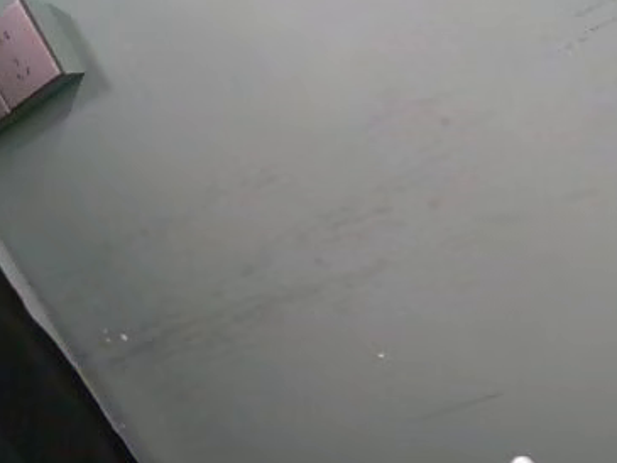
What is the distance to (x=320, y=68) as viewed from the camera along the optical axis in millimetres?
705

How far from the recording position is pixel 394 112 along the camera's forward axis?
0.691m

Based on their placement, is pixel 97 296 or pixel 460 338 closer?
pixel 460 338

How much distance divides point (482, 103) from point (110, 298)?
53.5 cm

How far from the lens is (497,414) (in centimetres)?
73.8

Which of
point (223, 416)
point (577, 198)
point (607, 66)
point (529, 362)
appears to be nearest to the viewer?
point (607, 66)

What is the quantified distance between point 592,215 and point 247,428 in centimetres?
50.9

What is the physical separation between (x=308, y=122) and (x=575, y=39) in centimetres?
27.9

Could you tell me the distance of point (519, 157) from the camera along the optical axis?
0.657m

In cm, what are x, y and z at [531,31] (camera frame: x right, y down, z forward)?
(20.9, -18.7, 62.3)

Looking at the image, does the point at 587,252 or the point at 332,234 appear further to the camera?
the point at 332,234

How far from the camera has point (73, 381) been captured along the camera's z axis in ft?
2.997

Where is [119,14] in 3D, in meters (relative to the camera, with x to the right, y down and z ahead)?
(-0.205, -0.236, 0.770)

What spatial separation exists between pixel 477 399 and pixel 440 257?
6.89 inches

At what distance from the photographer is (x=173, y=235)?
82.9 centimetres

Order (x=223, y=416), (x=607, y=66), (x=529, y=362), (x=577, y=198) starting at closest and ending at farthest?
(x=607, y=66), (x=577, y=198), (x=529, y=362), (x=223, y=416)

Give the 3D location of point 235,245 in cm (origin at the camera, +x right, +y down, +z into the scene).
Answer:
(-8.4, 1.8, 80.1)

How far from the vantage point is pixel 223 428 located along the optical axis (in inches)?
34.84

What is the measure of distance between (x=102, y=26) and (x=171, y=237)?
0.248m

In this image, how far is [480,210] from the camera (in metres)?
0.685

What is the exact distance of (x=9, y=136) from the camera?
872 millimetres

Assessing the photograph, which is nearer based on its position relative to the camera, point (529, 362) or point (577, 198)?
point (577, 198)

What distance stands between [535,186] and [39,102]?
58.2 cm
